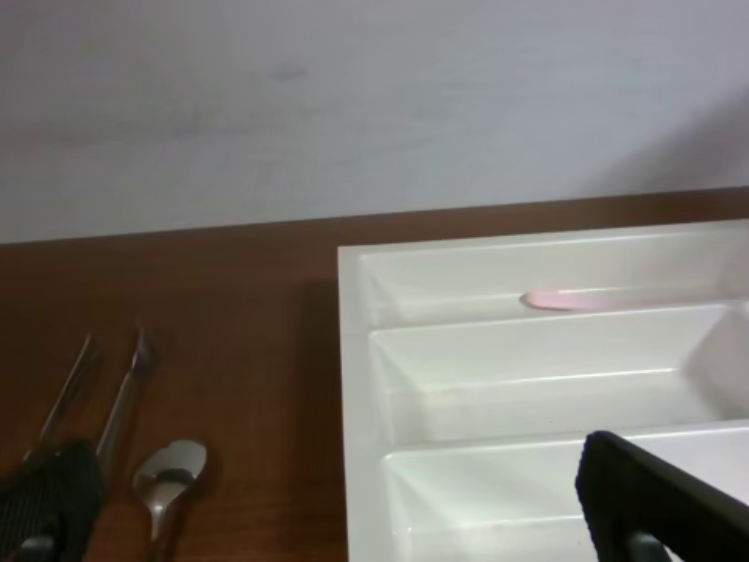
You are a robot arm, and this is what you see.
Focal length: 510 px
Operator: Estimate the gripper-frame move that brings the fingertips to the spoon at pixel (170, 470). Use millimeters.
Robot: left: 104, down: 163 and forward: 152
